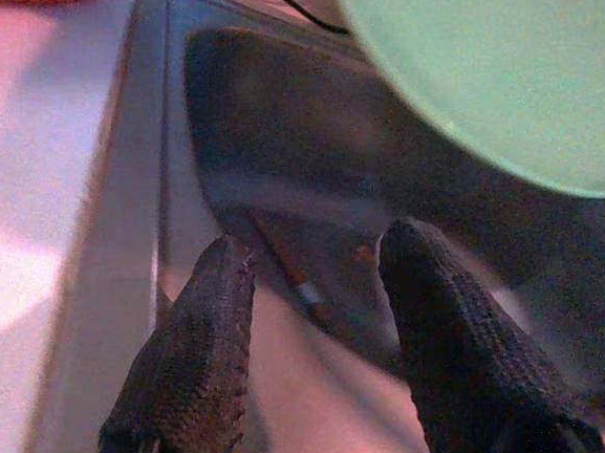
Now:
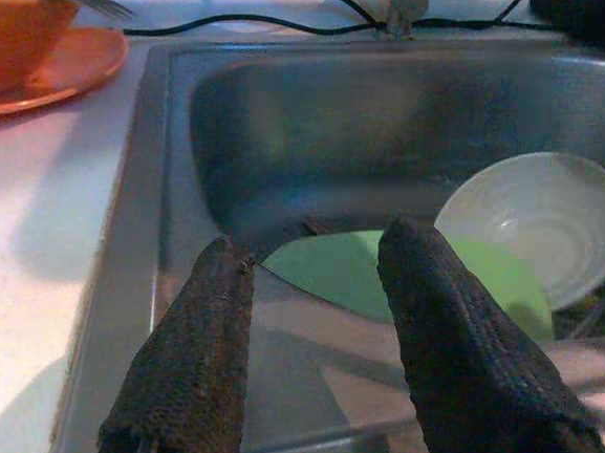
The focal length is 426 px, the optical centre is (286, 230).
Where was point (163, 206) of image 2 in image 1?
[158, 178]
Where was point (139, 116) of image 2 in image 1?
[131, 54]
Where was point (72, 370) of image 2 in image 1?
[50, 374]
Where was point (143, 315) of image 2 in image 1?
[138, 316]
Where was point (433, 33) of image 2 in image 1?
hidden
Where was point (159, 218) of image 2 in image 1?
[155, 193]
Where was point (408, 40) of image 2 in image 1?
hidden
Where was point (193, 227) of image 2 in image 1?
[191, 214]
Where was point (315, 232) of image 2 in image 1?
[258, 220]
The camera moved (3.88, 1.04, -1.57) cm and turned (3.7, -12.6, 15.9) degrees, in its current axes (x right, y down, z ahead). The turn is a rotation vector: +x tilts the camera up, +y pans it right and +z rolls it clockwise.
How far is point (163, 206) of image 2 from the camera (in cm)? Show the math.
Same point in image 1: (158, 178)
Lens distortion: small
With the camera's turn undone = (158, 178) rotated by (-3.7, 12.6, -15.9) degrees = (249, 230)
Disparity in x = 249 - 163 = 86 px
Pixels from centre = 249 - 286 = -37 px
Depth = (focal length · move right - pixels from centre · move ahead) / disparity = (426 · 3.88 - (-37) · (-1.57)) / 86 = (1652.88 - 58.09) / 86 = 1594.79 / 86 = 18.5 cm
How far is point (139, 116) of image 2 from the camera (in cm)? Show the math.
Same point in image 1: (131, 54)
Lens distortion: small
With the camera's turn undone = (131, 54) rotated by (-3.7, 12.6, -15.9) degrees = (197, 127)
Disparity in x = 197 - 139 = 58 px
Pixels from centre = 197 - 286 = -89 px
Depth = (focal length · move right - pixels from centre · move ahead) / disparity = (426 · 3.88 - (-89) · (-1.57)) / 58 = (1652.88 - 139.73) / 58 = 1513.15 / 58 = 26.1 cm
